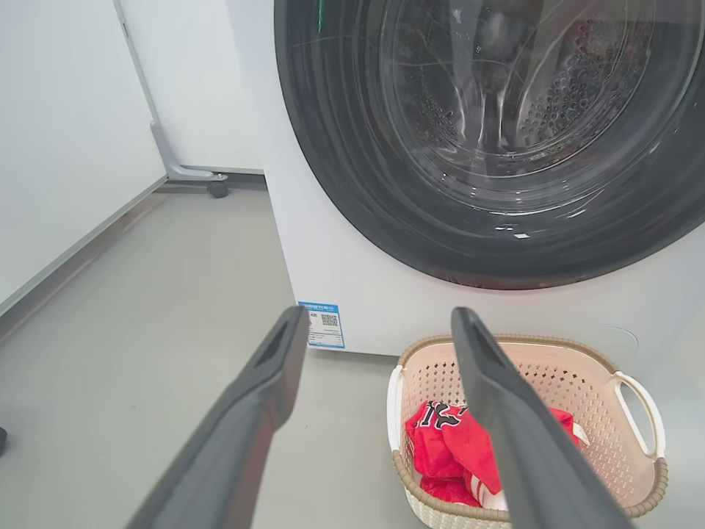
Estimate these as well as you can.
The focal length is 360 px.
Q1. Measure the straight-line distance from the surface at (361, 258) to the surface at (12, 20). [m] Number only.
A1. 0.731

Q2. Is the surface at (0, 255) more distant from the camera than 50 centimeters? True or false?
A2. True.

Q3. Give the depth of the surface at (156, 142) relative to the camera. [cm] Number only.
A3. 103.1

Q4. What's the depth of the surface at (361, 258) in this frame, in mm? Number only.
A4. 488

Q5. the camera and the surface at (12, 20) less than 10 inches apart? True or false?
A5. False.

